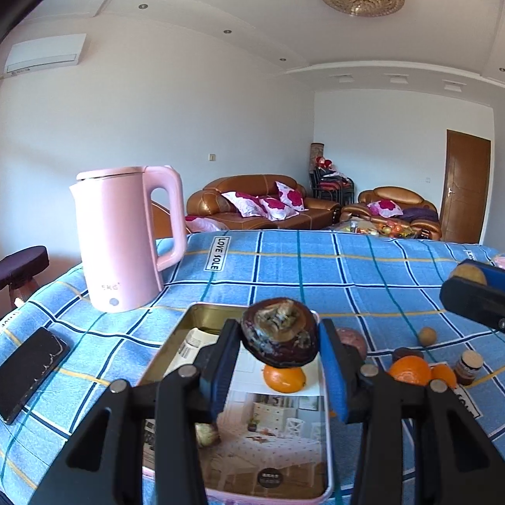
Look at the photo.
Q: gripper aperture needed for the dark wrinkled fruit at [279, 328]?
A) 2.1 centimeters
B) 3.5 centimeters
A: B
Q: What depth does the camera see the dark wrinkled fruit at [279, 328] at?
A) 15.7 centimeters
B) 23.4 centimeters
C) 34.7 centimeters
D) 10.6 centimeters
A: D
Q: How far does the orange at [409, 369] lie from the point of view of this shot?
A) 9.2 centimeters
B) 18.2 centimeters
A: B
